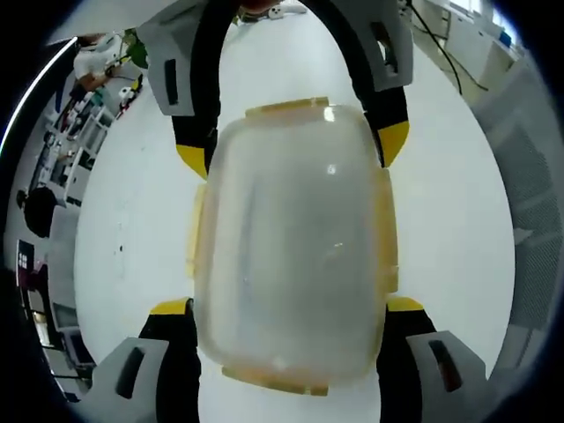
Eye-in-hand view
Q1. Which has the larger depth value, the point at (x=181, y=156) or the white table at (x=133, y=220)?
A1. white table at (x=133, y=220)

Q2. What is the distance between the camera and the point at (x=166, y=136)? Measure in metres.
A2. 0.273

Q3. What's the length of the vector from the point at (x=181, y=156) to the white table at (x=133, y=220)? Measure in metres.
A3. 0.233

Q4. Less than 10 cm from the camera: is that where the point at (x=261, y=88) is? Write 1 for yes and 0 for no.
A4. 0

